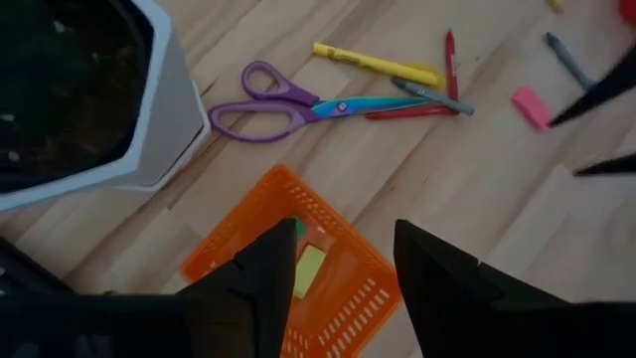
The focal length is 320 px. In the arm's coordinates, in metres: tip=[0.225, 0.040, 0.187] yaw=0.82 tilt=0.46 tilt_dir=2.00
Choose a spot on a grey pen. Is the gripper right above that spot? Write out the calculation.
Grey pen: pixel (431, 96)
Going straight down, the gripper lands at: (292, 218)
Gap right in the image ≈ 0.136 m
Gap up in the image ≈ 0.119 m
Image right, in the arm's axes = (cos(yaw), sin(yaw)) = (cos(0.82), sin(0.82)) = (0.682, 0.731)
Image up, in the arm's axes = (-sin(yaw), cos(yaw)) = (-0.731, 0.682)
Move = gap right × image right + gap up × image up = 0.136 × (0.682, 0.731) + 0.119 × (-0.731, 0.682) = (0.006, 0.181) m
Target = tip + move = (0.225, 0.040) + (0.006, 0.181) = (0.231, 0.221) m
Distance to move = √(0.006² + 0.181²) = 0.181 m
Lined up (within 0.02 m)? 0.181 ≥ 0.02, so no
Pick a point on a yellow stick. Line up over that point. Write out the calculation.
Yellow stick: pixel (378, 65)
Going straight down, the gripper lands at: (292, 218)
Gap right in the image ≈ 0.081 m
Gap up in the image ≈ 0.148 m
Image right, in the arm's axes = (cos(yaw), sin(yaw)) = (cos(0.82), sin(0.82)) = (0.682, 0.731)
Image up, in the arm's axes = (-sin(yaw), cos(yaw)) = (-0.731, 0.682)
Move = gap right × image right + gap up × image up = 0.081 × (0.682, 0.731) + 0.148 × (-0.731, 0.682) = (-0.053, 0.160) m
Target = tip + move = (0.225, 0.040) + (-0.053, 0.160) = (0.172, 0.200) m
Distance to move = √((-0.053)² + 0.160²) = 0.169 m
Lined up before the move (within 0.02 m)? 0.169 ≥ 0.02, so no
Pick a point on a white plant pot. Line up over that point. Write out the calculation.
White plant pot: pixel (89, 99)
Going straight down, the gripper lands at: (292, 218)
Gap right in the image ≈ -0.121 m
Gap up in the image ≈ 0.068 m
Image right, in the arm's axes = (cos(yaw), sin(yaw)) = (cos(0.82), sin(0.82)) = (0.682, 0.731)
Image up, in the arm's axes = (-sin(yaw), cos(yaw)) = (-0.731, 0.682)
Move = gap right × image right + gap up × image up = -0.121 × (0.682, 0.731) + 0.068 × (-0.731, 0.682) = (-0.132, -0.042) m
Target = tip + move = (0.225, 0.040) + (-0.132, -0.042) = (0.093, -0.002) m
Distance to move = √((-0.132)² + (-0.042)²) = 0.139 m
Lined up before the move (within 0.02 m)? 0.139 ≥ 0.02, so no
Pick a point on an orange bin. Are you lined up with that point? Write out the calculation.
Orange bin: pixel (343, 282)
Going straight down, the gripper lands at: (292, 218)
Gap right in the image ≈ 0.049 m
Gap up in the image ≈ -0.063 m
Image right, in the arm's axes = (cos(yaw), sin(yaw)) = (cos(0.82), sin(0.82)) = (0.682, 0.731)
Image up, in the arm's axes = (-sin(yaw), cos(yaw)) = (-0.731, 0.682)
Move = gap right × image right + gap up × image up = 0.049 × (0.682, 0.731) + (-0.063) × (-0.731, 0.682) = (0.079, -0.007) m
Target = tip + move = (0.225, 0.040) + (0.079, -0.007) = (0.304, 0.033) m
Distance to move = √(0.079² + (-0.007)²) = 0.079 m
Lined up (within 0.02 m)? 0.079 ≥ 0.02, so no
